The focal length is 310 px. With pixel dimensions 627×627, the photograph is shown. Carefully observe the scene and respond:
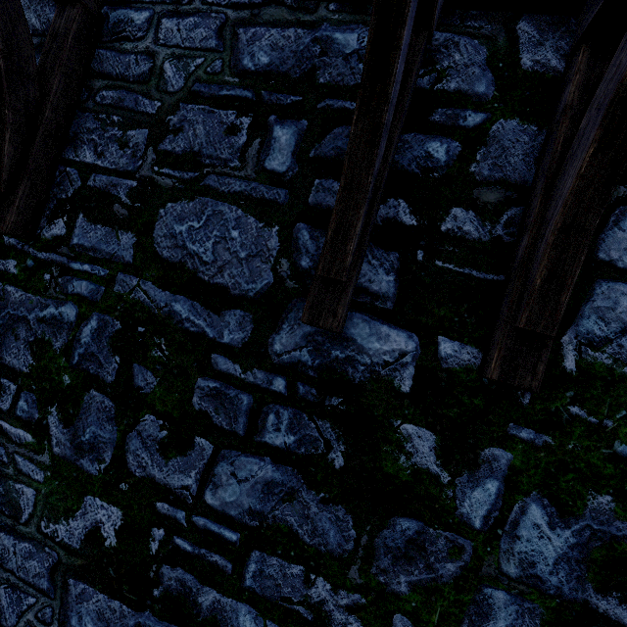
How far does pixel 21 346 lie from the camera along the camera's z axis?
211cm

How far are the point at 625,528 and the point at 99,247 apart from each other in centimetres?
313

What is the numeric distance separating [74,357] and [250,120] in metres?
1.85

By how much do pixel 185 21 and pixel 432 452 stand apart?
301 centimetres

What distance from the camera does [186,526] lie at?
1.76 m

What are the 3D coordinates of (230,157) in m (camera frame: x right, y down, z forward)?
(-0.50, -0.95, 1.90)

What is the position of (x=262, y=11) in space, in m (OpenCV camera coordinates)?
(-0.32, -1.88, 1.95)

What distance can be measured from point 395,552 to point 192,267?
1861mm

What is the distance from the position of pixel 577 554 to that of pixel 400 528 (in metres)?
0.75

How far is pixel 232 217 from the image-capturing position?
1.86 meters

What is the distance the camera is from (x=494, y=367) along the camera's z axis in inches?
53.4

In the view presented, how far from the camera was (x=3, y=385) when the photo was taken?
211cm

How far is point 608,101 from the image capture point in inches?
42.8

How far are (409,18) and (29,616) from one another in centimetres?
370

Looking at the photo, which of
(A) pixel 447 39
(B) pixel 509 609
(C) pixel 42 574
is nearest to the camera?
(B) pixel 509 609

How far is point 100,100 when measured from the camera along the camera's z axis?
2148 millimetres

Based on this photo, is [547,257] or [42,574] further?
[42,574]

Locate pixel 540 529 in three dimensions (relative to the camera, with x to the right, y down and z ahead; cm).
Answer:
(102, 97, 141)

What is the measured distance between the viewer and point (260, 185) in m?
1.84

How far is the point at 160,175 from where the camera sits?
1.99 metres

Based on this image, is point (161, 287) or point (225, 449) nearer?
point (225, 449)

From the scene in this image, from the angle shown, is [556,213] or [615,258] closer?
[556,213]

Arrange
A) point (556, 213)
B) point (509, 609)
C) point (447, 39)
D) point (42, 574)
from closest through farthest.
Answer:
1. point (556, 213)
2. point (509, 609)
3. point (447, 39)
4. point (42, 574)
